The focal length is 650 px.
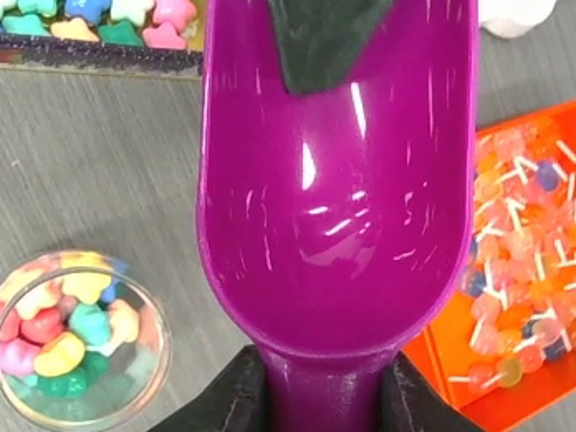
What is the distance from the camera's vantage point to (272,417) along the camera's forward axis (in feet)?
0.424

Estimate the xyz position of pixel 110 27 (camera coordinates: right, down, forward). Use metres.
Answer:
(-0.091, -0.097, 0.354)

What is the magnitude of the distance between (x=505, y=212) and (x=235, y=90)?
0.355 metres

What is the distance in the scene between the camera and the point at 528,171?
0.460 metres

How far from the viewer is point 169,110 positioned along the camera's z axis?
380 mm

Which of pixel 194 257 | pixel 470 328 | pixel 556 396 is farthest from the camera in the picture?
pixel 470 328

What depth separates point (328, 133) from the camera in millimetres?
143

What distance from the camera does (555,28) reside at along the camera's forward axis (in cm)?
49.2

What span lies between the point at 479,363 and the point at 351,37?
1.212 feet

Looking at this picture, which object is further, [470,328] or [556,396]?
[470,328]

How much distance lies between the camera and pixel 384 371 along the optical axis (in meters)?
0.122

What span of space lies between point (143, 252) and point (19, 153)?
8.0 cm

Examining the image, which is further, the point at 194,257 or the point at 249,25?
the point at 194,257

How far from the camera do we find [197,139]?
1.263 feet

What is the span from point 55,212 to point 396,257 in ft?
0.861

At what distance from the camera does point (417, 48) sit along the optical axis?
0.141 m

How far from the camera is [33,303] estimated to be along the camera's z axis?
0.302 metres

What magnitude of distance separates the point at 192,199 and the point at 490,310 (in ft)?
0.737

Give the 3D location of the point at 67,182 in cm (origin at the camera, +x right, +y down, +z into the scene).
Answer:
(-11.7, -1.7, 35.7)

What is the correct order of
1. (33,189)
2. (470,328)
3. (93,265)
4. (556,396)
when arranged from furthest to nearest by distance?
(470,328)
(556,396)
(33,189)
(93,265)

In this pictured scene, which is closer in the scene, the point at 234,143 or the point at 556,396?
the point at 234,143

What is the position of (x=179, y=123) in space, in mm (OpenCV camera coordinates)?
(-61, -52, 381)
